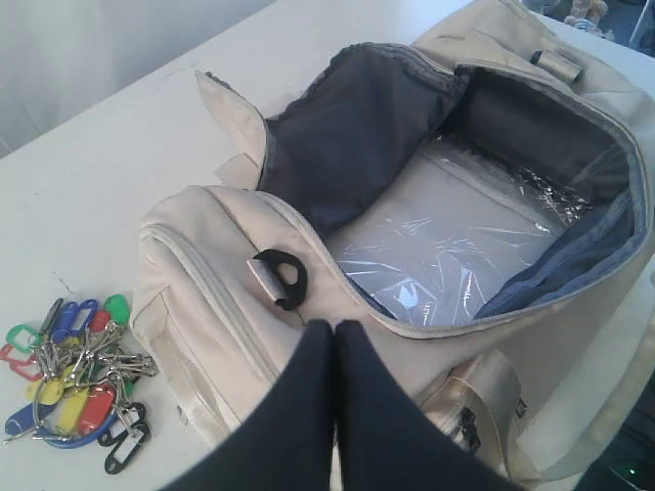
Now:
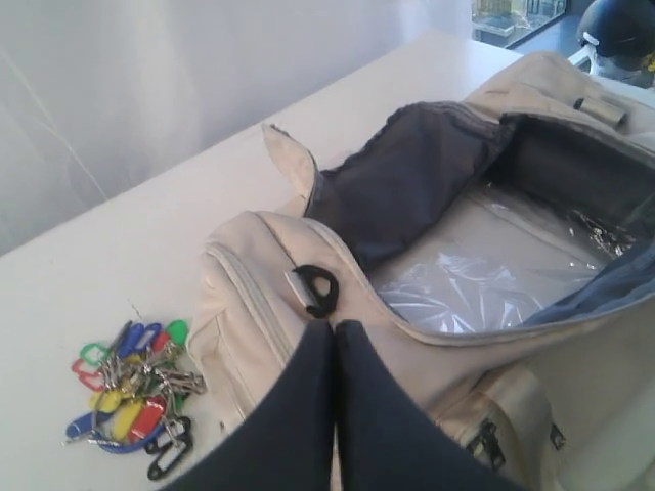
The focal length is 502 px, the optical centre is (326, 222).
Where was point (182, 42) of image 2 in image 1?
out of view
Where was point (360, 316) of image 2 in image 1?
[334, 307]
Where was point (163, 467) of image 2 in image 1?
[120, 459]
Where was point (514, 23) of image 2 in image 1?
out of view
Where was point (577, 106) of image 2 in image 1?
[534, 61]
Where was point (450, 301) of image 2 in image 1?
[409, 266]
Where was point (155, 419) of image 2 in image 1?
[105, 409]
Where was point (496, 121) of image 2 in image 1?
[451, 72]
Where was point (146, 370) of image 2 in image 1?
[89, 356]
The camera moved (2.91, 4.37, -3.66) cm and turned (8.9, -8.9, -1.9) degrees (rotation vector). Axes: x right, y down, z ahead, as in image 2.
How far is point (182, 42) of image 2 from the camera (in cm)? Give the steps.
Match in image 1: out of view, so can't triangulate
Depth ≈ 79.8 cm
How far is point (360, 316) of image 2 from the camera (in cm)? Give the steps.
Match in image 1: (334, 307)
Lens distortion: small
Corrected for the turn = (334, 307) rotated by (-8.9, 8.9, 1.9) degrees = (411, 394)
Disparity in y = 394 − 316 = 78 px
Pixels from centre = 394 − 222 = 172 px
Depth = (focal length × move down − pixels from centre × move ahead) ÷ disparity = (502 × 4.37 − 172 × (-3.66)) ÷ 78 = (2193.74 − (-629.52)) ÷ 78 = 2823.26 ÷ 78 = 36.2 cm
